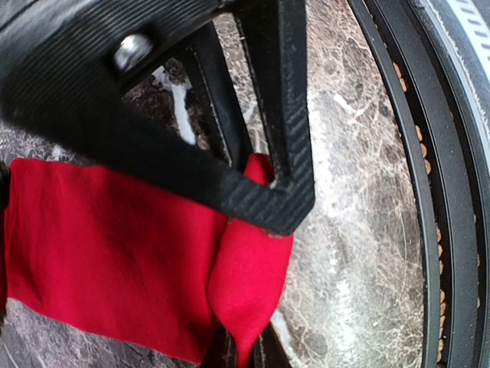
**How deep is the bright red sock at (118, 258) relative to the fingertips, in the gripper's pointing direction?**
Roughly 1.8 cm

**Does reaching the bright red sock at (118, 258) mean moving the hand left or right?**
Left

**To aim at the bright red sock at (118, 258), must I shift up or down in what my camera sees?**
Up

